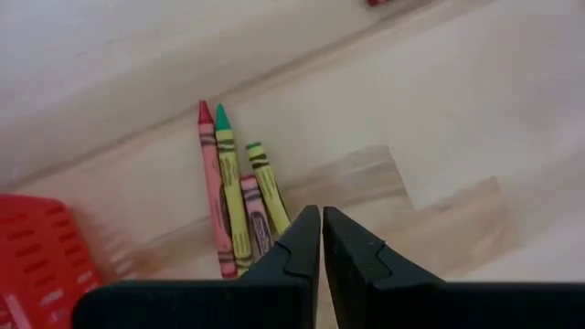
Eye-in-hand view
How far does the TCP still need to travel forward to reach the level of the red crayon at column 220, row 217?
about 3.7 centimeters
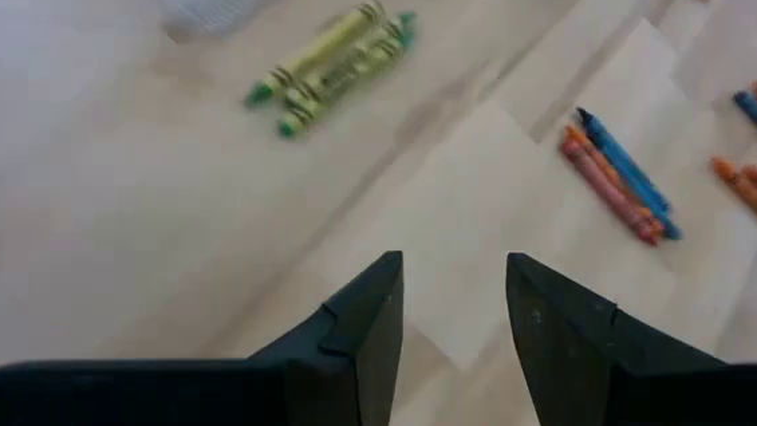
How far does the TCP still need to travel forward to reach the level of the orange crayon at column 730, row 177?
about 20.6 centimeters
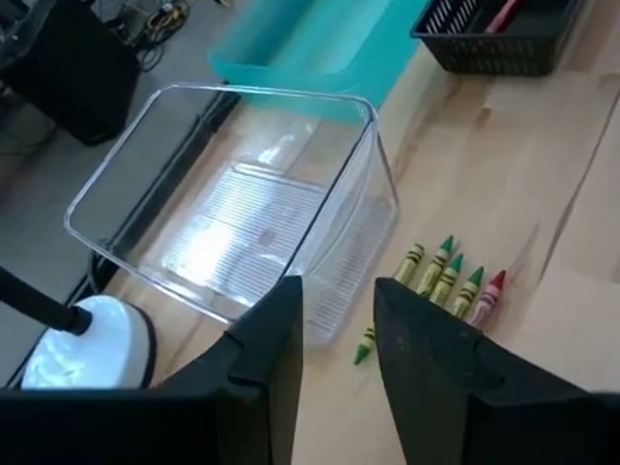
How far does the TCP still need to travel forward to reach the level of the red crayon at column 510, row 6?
about 32.9 centimeters
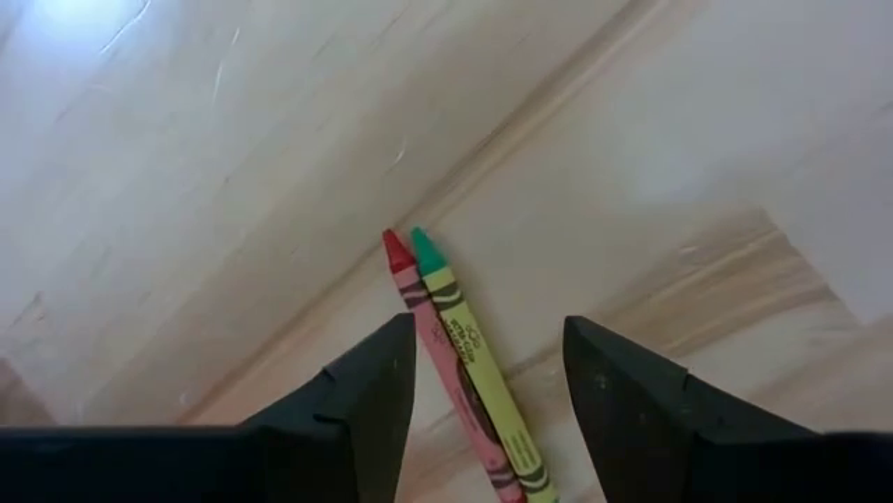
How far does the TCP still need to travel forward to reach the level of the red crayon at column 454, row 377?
about 1.7 centimeters
